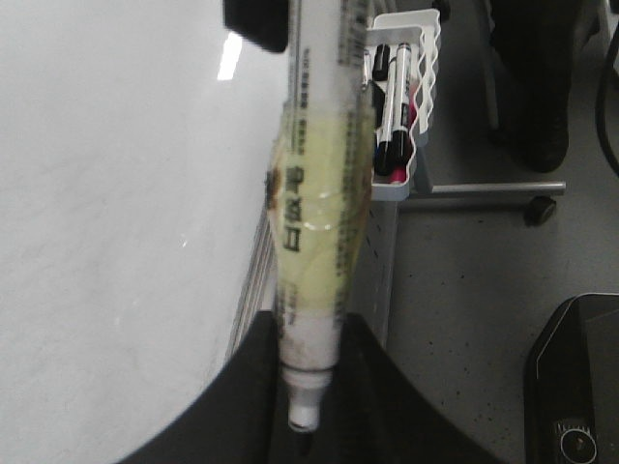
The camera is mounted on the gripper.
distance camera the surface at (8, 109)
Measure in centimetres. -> 21.7
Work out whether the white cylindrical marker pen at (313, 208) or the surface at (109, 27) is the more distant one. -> surface at (109, 27)
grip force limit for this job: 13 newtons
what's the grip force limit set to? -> the grip force limit is 13 newtons.
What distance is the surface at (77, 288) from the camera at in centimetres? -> 20.7
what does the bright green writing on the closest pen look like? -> the writing on that pen is actually black, not green.
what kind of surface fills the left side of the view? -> it's a big, smooth white surface, like a whiteboard or tabletop.
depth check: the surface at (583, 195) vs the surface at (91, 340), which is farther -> surface at (583, 195)
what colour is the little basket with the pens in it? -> white
